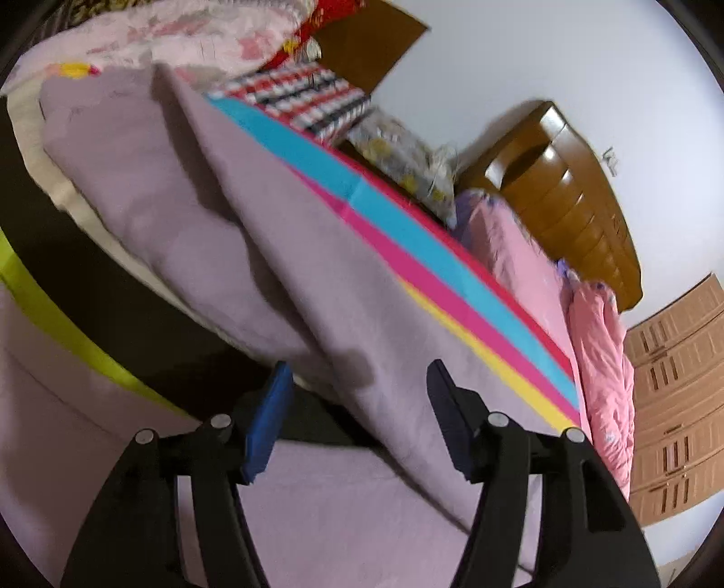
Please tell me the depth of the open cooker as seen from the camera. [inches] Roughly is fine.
I don't see any open cooker in this image.
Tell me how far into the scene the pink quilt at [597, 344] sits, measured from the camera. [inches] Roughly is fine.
approximately 33 in
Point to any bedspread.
[407, 253]
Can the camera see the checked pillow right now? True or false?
true
